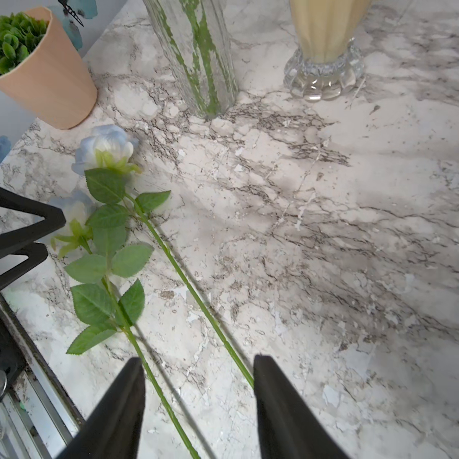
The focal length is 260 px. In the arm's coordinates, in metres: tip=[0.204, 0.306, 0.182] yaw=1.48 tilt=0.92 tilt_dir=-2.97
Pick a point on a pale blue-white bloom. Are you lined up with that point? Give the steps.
Pale blue-white bloom: pixel (111, 142)
Going straight down, the gripper lands at: (252, 360)
Gap right in the image ≈ -0.155 m
Gap up in the image ≈ 0.238 m
Image right, in the arm's axes = (cos(yaw), sin(yaw)) = (cos(1.48), sin(1.48)) = (0.091, 0.996)
Image up, in the arm's axes = (-sin(yaw), cos(yaw)) = (-0.996, 0.091)
Move = gap right × image right + gap up × image up = -0.155 × (0.091, 0.996) + 0.238 × (-0.996, 0.091) = (-0.251, -0.133) m
Goal = tip + move = (0.204, 0.306) + (-0.251, -0.133) = (-0.047, 0.173) m
Distance to move = √((-0.251)² + (-0.133)²) = 0.284 m
Lined up (within 0.02 m)? 0.284 ≥ 0.02, so no
